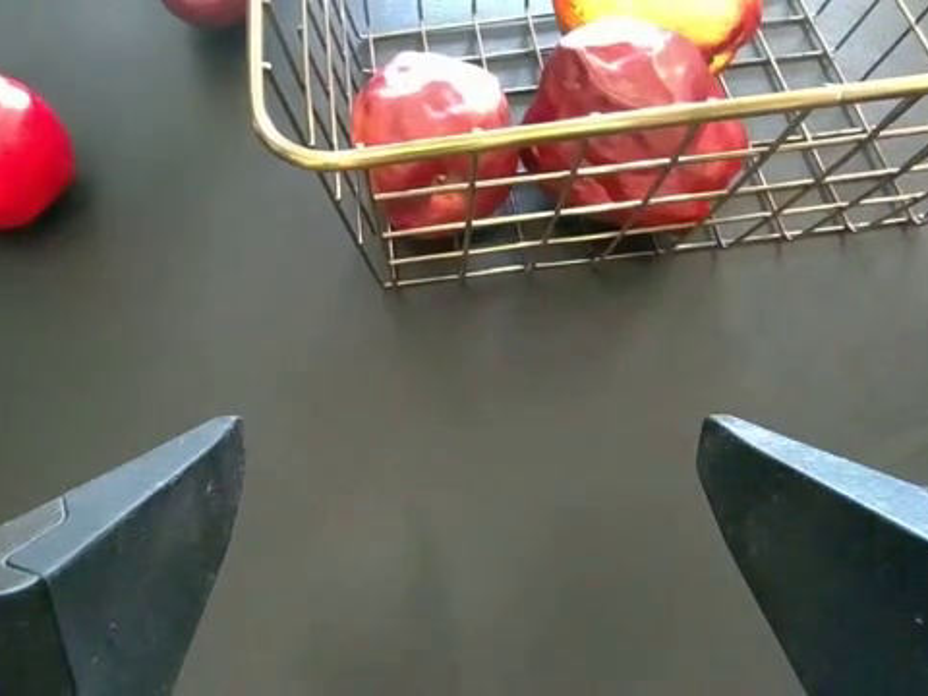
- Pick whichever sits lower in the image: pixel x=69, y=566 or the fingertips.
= pixel x=69, y=566
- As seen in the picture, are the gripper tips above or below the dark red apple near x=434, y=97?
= below
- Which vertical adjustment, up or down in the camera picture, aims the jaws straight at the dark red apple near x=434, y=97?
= up
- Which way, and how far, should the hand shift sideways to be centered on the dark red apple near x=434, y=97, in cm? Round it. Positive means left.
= 1
